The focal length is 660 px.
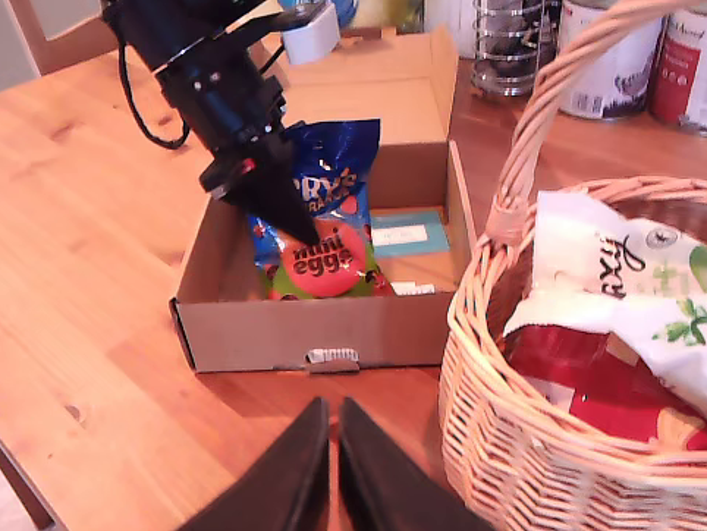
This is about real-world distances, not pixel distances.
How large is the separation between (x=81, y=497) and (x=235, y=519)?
1.131ft

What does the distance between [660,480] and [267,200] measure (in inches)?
11.49

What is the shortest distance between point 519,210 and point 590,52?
8.2 cm

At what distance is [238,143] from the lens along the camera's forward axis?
1.352ft

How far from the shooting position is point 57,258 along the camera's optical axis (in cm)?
56.9

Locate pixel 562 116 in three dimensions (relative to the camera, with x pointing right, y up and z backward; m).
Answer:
(0.223, 0.159, -0.728)

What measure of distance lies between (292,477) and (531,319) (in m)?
0.235

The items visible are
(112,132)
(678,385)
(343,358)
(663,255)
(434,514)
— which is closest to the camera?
(434,514)

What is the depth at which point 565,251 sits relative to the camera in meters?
0.330

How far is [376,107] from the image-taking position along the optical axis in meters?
0.666

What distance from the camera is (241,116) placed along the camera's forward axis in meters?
0.405

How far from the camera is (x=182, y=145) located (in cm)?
72.3

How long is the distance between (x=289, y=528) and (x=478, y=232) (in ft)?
1.630

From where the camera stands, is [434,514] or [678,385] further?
[678,385]

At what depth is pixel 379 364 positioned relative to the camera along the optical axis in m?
0.440

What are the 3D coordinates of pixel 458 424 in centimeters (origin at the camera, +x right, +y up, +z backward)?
(4.9, -7.5, -31.4)

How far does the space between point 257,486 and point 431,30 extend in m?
0.849

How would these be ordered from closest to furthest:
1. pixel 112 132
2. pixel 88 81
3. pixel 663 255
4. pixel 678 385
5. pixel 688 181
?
pixel 678 385, pixel 663 255, pixel 688 181, pixel 112 132, pixel 88 81

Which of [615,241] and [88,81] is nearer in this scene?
[615,241]

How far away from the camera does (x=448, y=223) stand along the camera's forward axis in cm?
56.2

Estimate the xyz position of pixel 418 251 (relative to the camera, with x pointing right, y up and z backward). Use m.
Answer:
(0.053, 0.011, -0.547)

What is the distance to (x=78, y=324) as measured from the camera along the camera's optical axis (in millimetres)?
499

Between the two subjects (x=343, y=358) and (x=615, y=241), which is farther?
(x=343, y=358)
